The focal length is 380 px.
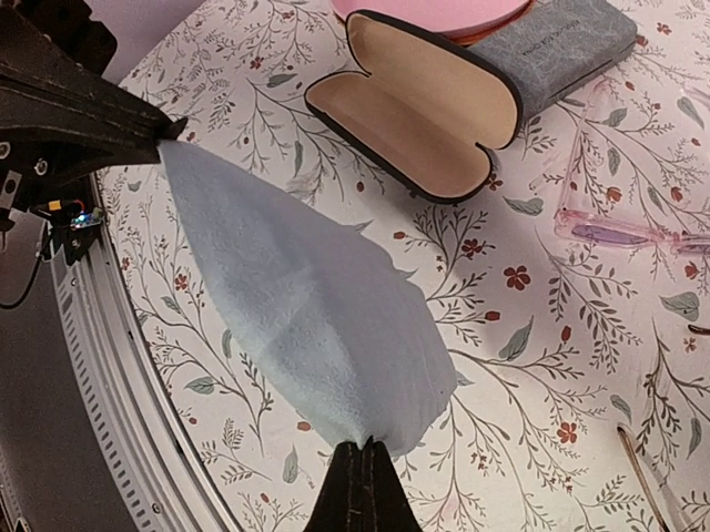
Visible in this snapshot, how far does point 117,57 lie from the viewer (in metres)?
0.47

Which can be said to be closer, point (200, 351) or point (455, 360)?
point (455, 360)

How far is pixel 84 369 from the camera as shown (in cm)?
33.1

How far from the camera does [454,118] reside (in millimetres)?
250

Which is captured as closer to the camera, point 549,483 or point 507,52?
point 549,483

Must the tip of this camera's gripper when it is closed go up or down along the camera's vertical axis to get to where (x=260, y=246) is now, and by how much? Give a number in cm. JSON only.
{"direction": "up", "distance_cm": 5.7}

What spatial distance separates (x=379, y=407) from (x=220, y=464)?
0.763 feet

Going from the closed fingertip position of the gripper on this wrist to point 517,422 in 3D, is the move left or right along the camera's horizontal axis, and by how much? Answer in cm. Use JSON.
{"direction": "right", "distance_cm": 9.7}

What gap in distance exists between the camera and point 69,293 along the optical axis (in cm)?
37.0

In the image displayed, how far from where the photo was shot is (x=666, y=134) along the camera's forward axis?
20.9cm

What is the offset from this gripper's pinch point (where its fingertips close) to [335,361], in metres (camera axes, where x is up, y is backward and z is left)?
(0.027, -0.002, 0.007)

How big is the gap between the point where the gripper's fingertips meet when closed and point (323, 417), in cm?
1.5

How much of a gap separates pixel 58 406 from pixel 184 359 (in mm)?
241

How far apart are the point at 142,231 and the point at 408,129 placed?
279 millimetres

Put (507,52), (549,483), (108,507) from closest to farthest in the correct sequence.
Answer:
1. (549,483)
2. (507,52)
3. (108,507)

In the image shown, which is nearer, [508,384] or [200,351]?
[508,384]

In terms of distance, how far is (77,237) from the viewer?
0.37m

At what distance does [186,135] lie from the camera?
36.0 centimetres

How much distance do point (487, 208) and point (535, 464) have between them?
170mm

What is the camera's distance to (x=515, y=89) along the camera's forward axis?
188mm

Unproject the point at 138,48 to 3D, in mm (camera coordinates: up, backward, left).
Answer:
(349, -473, 354)

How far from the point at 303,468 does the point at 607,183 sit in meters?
0.29

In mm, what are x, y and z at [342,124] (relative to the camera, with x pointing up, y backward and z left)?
(99, -258, 11)

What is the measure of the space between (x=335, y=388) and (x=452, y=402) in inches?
5.95

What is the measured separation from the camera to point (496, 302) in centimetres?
22.7

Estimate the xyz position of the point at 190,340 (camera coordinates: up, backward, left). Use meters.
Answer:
(-0.065, -0.294, 0.140)

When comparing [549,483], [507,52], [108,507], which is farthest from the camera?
[108,507]
